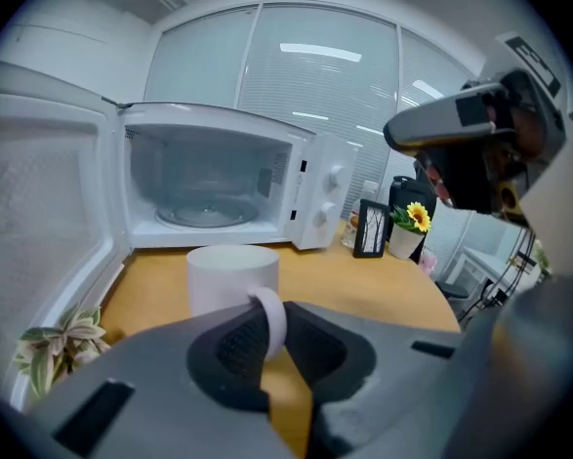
camera depth of the handle located at [272, 321] (inches): 4
camera depth of pixel [200, 107] (inches): 6
pixel [376, 223] z distance from camera (inches): 15
pixel [305, 275] range from camera (inches): 11
measured depth of pixel [346, 295] (inches): 9
real distance pixel [346, 295] to the handle located at [272, 321] (inches): 8
